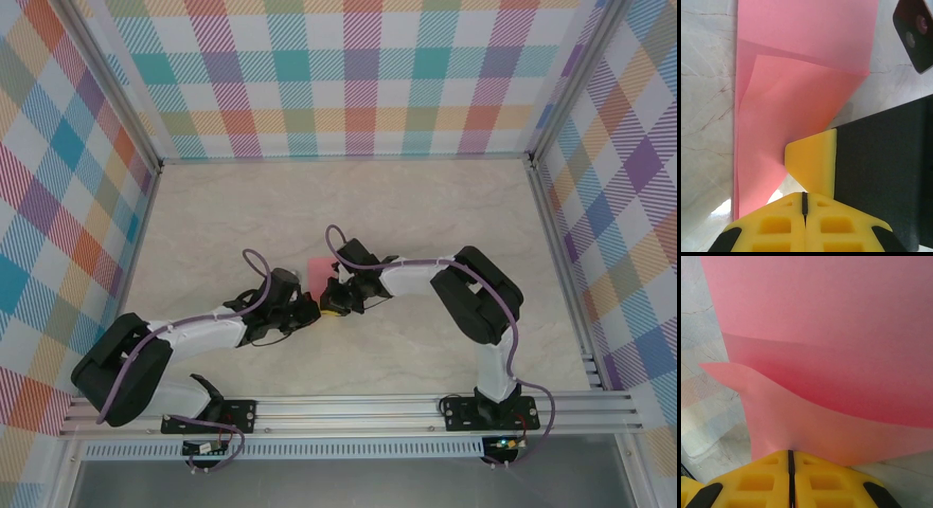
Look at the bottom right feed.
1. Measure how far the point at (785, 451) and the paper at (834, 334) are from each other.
around 5.4 cm
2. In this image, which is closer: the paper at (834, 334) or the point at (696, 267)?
the paper at (834, 334)
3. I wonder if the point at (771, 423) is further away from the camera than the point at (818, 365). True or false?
true
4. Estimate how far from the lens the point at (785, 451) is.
around 8.6 cm
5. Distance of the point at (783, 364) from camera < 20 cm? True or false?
true
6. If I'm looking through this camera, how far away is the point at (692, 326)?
around 10.4 cm
